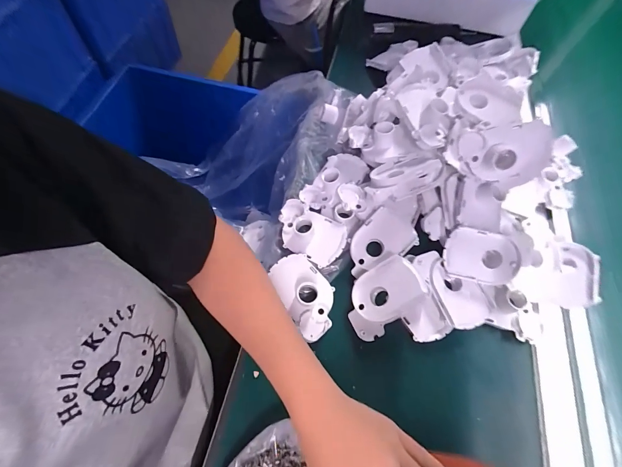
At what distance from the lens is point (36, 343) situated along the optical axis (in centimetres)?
19.0

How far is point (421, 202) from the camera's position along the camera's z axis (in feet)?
1.41

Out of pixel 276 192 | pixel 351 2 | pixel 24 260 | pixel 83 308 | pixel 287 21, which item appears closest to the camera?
pixel 24 260

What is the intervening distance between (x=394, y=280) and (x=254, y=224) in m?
0.30

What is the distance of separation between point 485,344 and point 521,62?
1.782 ft

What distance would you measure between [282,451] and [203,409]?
17.6cm

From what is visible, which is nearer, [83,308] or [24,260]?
[24,260]

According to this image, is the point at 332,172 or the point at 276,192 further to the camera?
the point at 276,192

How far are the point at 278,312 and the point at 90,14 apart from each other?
4.868ft

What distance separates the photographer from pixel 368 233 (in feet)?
1.35

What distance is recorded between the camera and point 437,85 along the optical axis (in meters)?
0.47

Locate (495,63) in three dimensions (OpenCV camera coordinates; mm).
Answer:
(351, -325, 586)

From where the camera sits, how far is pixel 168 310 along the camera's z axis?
0.976ft

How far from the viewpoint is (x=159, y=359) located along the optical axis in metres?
0.27

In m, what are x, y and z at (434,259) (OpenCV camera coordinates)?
(0.162, 0.034, 0.401)

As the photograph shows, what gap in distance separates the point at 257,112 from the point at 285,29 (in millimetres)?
472

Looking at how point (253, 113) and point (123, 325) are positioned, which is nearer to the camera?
point (123, 325)

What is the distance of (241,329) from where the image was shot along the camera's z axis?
31.7cm

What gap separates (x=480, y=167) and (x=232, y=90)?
0.64 meters

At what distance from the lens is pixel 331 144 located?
1.629 ft

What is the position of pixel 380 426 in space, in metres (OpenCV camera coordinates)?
(0.058, 0.161, 0.256)

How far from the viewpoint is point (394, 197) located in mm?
401

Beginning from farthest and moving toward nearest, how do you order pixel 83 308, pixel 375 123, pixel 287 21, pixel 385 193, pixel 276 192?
pixel 287 21
pixel 276 192
pixel 375 123
pixel 385 193
pixel 83 308
